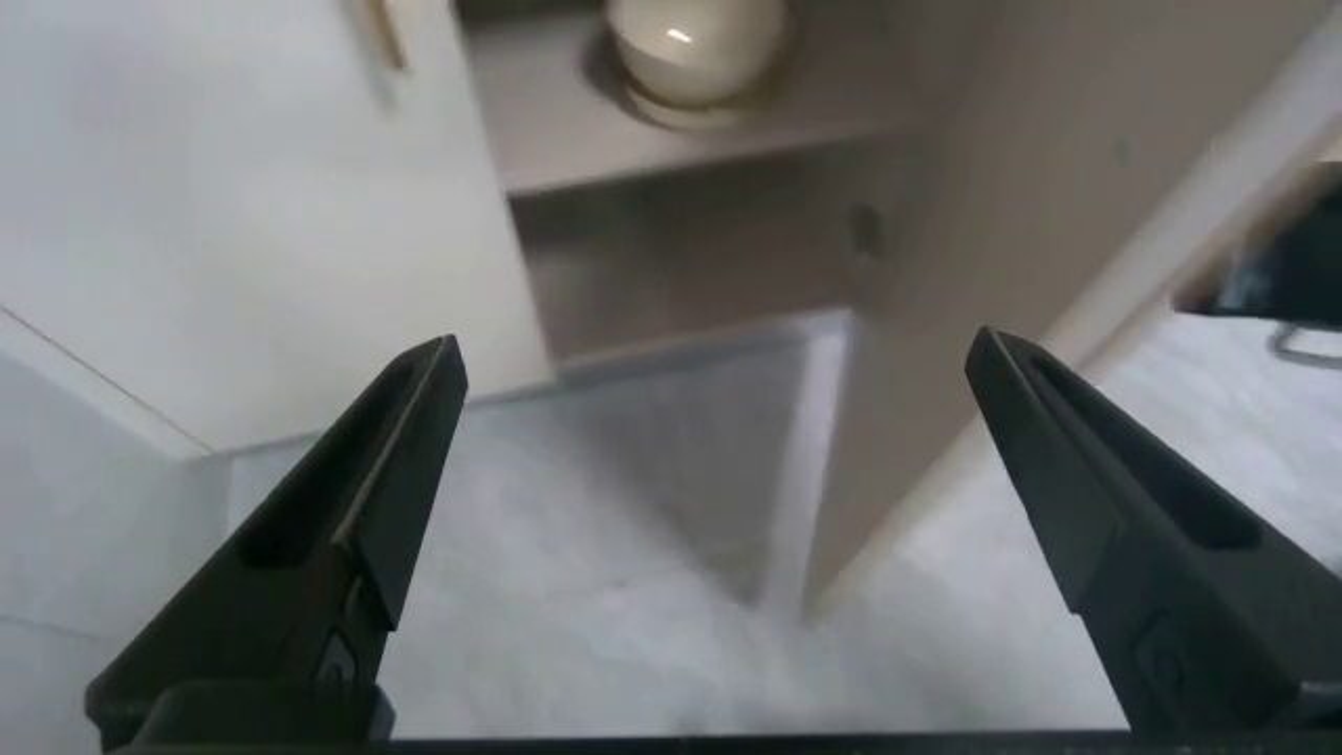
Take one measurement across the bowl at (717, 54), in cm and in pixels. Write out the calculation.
Actual span ≈ 13.8 cm
Edge pixels: (621, 54), (778, 54)
Span in pixels = 778 - 621 = 157 px
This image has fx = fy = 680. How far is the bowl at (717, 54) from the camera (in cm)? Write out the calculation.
Distance = focal length × actual span / span in pixels = 680 × 13.8 / 157 = 59.8 cm
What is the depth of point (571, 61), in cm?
63.8
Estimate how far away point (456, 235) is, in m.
0.588
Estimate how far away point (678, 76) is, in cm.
56.1
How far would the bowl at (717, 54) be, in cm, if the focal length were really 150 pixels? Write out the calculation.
Distance = focal length × actual span / span in pixels = 150 × 13.8 / 157 = 13.2 cm
